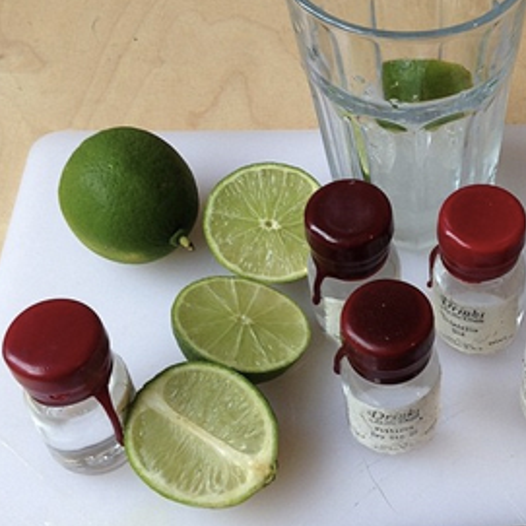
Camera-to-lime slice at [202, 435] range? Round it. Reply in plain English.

In camera coordinates, the lime slice at [202, 435] has a depth of 62 cm.

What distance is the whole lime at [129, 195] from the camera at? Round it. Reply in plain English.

The whole lime at [129, 195] sits 66 cm from the camera.

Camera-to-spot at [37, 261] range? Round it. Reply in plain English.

The spot at [37, 261] has a depth from the camera of 69 cm.

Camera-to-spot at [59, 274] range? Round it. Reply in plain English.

The spot at [59, 274] appears at a camera distance of 69 cm.

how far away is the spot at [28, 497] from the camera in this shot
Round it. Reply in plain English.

The scene depth at the spot at [28, 497] is 63 cm.

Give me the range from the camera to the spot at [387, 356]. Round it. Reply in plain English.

The spot at [387, 356] appears at a camera distance of 58 cm.

